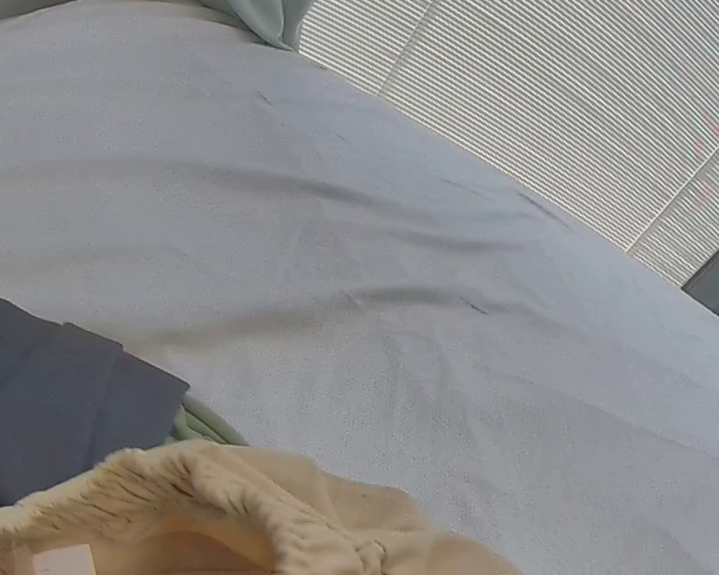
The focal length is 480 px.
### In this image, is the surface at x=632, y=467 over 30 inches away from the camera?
no

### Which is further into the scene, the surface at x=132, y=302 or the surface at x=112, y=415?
the surface at x=132, y=302

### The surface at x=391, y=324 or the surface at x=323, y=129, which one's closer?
the surface at x=391, y=324

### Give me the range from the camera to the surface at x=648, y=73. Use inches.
39.2 inches

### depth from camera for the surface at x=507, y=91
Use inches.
43.1 inches

